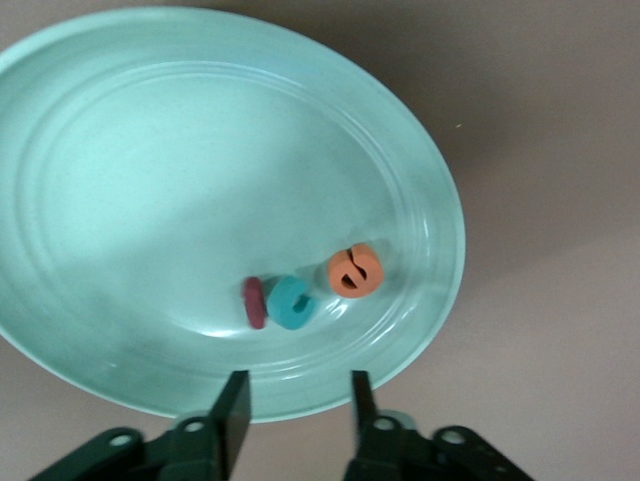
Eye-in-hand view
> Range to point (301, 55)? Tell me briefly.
11.3 cm, roughly.
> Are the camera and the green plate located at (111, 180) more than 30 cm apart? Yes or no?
No
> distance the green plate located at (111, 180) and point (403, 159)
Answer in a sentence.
I'd say 11.1 cm.
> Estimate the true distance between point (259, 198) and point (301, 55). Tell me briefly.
Somewhere around 6.1 cm.
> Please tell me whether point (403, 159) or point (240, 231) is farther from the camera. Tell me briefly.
Looks like point (240, 231).
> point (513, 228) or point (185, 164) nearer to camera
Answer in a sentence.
It looks like point (185, 164) is nearer.
